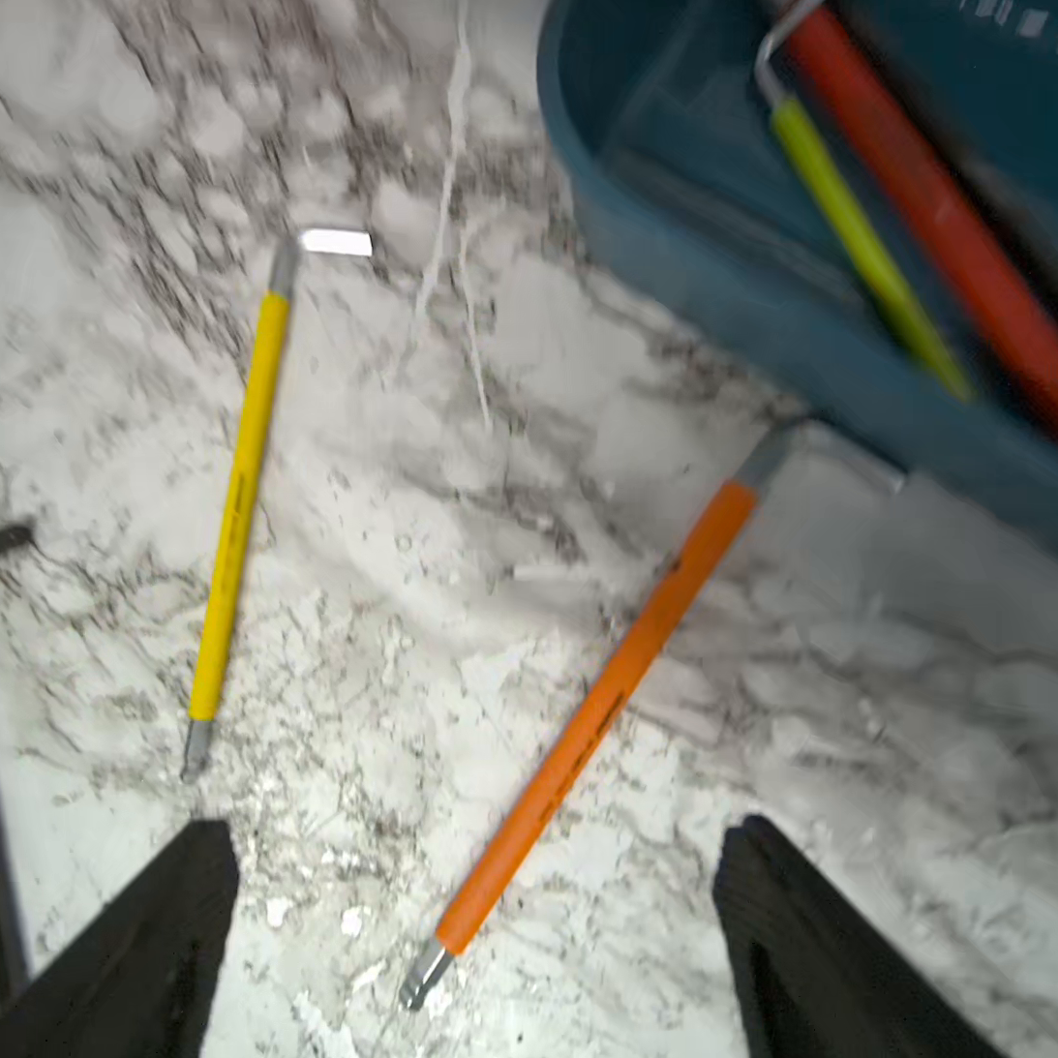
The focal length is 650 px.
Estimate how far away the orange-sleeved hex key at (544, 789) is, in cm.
19.6
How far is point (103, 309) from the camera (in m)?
0.261
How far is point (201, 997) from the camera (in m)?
0.086
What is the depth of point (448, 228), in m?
0.246
